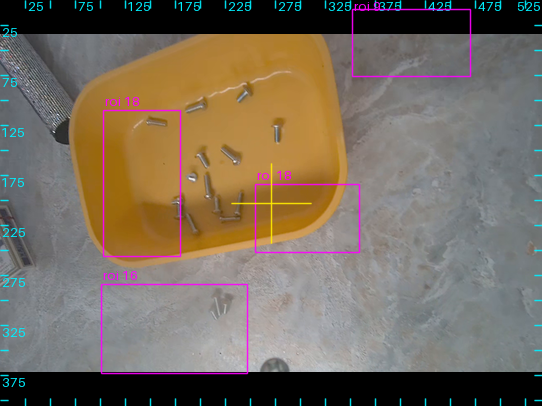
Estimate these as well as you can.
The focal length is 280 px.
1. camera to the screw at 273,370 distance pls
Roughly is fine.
86 mm
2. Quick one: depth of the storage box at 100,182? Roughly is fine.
296 mm
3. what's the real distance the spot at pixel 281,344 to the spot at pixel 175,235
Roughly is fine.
163 mm
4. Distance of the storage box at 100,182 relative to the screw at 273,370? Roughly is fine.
284 mm
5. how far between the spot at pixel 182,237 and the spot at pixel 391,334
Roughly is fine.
241 mm
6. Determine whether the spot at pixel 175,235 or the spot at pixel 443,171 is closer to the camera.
the spot at pixel 443,171
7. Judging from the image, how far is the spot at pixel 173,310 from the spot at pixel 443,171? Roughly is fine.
315 mm
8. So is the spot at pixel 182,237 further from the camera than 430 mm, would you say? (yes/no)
no
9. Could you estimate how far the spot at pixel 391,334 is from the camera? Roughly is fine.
261 mm
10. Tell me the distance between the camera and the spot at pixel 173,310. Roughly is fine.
323 mm
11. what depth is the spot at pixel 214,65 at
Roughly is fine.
274 mm
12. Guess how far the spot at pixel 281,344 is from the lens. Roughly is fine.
289 mm
